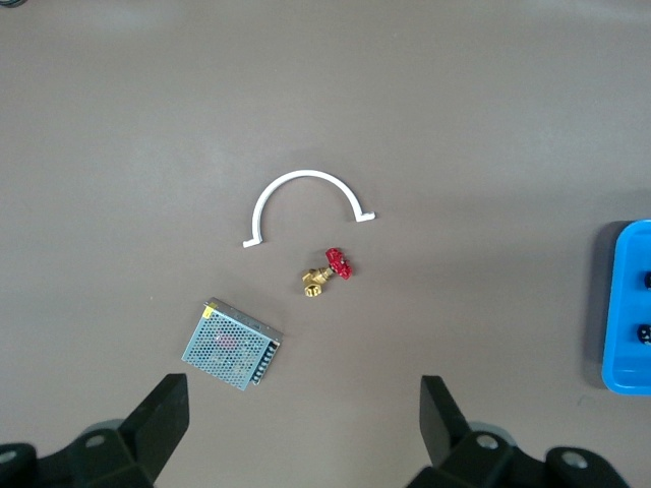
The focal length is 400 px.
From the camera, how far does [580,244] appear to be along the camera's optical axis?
1.921 feet

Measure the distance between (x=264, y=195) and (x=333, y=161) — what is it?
113 millimetres

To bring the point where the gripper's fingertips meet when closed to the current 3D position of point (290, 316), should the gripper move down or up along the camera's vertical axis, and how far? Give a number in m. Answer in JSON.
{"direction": "down", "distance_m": 0.047}

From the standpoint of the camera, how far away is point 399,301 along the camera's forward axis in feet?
2.01

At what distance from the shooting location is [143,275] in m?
0.63

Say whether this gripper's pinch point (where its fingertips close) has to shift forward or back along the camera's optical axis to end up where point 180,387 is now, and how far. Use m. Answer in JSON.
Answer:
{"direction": "back", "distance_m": 0.018}

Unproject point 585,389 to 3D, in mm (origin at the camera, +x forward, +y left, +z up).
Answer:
(620, -407, -225)

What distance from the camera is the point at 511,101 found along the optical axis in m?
0.56

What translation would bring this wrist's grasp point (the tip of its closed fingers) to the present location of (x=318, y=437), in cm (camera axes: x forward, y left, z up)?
(49.4, 0.6, -25.6)

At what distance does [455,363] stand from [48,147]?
2.364ft

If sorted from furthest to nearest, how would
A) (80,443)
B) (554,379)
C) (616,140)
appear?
1. (554,379)
2. (616,140)
3. (80,443)

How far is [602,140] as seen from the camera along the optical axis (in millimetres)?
562

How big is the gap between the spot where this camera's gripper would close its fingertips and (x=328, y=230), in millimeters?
448

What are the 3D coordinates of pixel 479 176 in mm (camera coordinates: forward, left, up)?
(578, -222, 106)

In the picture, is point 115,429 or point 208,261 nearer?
point 115,429

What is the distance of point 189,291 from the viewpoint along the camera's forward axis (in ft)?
2.07

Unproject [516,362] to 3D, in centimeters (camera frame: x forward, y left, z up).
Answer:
(61.9, -29.6, -18.1)

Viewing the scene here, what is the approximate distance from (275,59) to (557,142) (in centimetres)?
42.6

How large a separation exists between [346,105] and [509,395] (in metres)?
0.52

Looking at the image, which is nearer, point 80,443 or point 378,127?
point 80,443

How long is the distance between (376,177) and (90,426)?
2.112ft

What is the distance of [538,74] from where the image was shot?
553 millimetres

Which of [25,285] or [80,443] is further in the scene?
[25,285]

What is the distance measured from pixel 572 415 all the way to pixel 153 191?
2.471 ft

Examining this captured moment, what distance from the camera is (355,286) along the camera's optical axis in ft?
2.01

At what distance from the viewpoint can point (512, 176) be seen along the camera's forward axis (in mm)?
576

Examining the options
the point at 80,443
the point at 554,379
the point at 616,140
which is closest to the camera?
the point at 80,443
